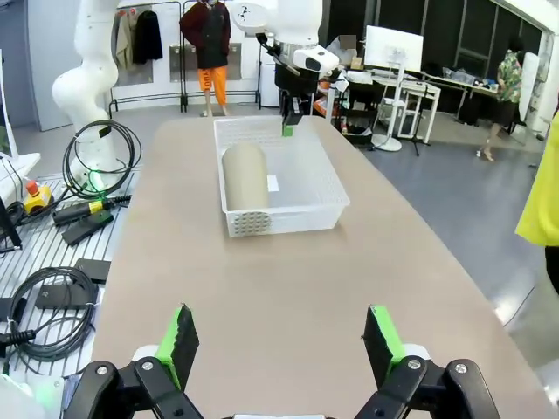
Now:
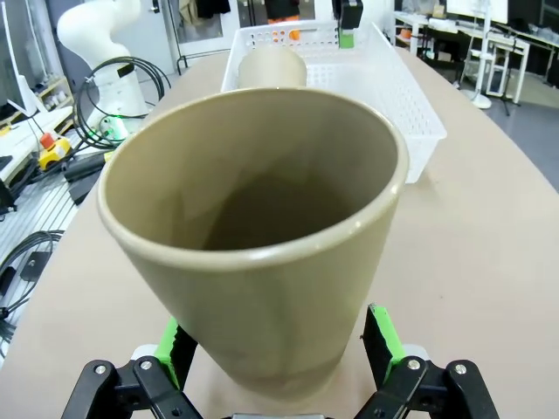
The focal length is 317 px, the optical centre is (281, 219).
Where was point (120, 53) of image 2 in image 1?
[102, 117]
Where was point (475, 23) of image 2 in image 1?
[390, 71]
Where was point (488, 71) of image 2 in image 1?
[400, 115]
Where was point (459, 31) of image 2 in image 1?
[374, 82]
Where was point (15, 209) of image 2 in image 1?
[20, 248]
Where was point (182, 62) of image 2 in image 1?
[114, 106]
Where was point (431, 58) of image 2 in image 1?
[347, 107]
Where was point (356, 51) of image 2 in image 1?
[294, 138]
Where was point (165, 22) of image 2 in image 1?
hidden
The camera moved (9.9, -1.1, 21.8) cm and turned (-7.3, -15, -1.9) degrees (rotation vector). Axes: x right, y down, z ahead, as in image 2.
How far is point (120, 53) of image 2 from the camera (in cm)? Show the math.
In image 1: (102, 117)
Lens distortion: too large to triangulate
Estimated depth ≈ 63.2 cm
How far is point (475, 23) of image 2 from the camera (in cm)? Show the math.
In image 1: (390, 71)
Lens distortion: too large to triangulate
Estimated depth ≈ 233.2 cm
